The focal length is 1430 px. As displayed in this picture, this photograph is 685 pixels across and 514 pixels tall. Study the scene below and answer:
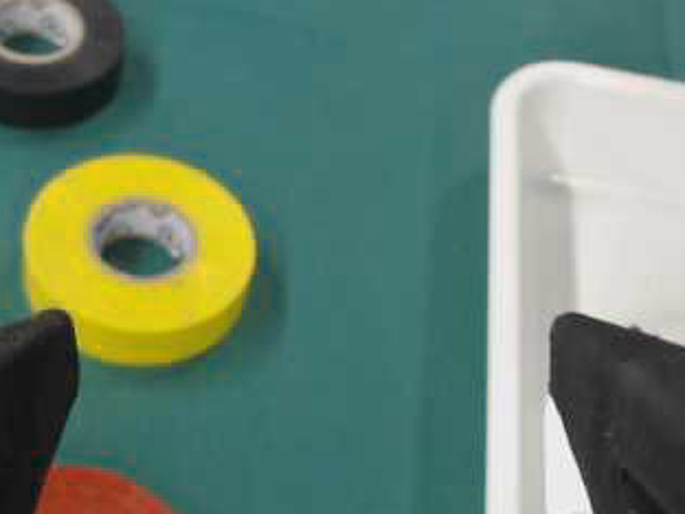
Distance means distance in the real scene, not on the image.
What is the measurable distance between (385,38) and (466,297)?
0.134m

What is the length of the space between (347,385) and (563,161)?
0.438 ft

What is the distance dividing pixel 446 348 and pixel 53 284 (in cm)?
13.1

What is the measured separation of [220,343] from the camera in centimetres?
46.0

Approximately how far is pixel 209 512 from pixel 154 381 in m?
0.050

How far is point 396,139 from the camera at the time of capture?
53.8 cm

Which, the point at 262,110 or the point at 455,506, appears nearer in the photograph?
the point at 455,506

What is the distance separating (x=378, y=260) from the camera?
0.497 meters

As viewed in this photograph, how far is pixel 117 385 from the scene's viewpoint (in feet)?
1.452

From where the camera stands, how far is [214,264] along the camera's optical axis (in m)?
0.457

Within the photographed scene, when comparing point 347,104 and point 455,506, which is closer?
point 455,506

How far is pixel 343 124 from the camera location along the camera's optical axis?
1.766ft

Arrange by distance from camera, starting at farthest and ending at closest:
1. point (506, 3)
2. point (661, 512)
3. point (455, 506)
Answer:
point (506, 3) → point (455, 506) → point (661, 512)

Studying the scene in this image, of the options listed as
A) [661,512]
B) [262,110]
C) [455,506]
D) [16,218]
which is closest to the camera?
[661,512]

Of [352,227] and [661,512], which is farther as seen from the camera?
[352,227]

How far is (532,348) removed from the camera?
1.574 ft

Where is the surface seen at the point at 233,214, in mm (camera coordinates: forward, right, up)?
(473, -36, 14)

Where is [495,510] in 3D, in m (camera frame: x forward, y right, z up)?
(0.391, 0.042, -0.070)

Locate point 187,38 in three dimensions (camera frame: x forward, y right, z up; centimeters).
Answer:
(55.4, -6.0, 8.5)

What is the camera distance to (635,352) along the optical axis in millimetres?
130

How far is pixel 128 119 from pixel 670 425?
423 mm

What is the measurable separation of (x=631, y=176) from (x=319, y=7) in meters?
0.145

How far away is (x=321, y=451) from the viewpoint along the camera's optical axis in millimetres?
441
